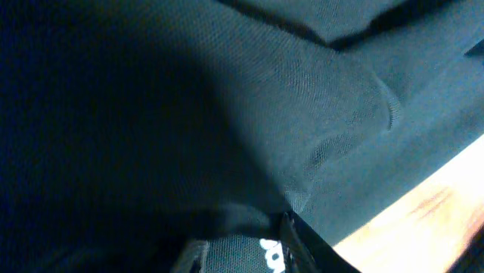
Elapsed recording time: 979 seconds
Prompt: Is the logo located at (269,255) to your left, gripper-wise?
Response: No.

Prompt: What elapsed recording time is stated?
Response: The stated elapsed recording time is 979 seconds.

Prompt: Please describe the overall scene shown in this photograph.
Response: The photograph is a close view of dark, bluish cloth with soft folds and deep shadows. A small light marking is visible near the bottom edge, beside dark shapes that appear to be the tips of a gripper. A bright, pale surface can be seen in the lower right corner.

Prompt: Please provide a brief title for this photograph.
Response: Close-Up of Dark Folded Cloth

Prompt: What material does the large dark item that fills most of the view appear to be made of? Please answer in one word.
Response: Fabric

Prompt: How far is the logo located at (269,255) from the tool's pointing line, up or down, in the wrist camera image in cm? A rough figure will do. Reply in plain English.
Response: 2 cm down.

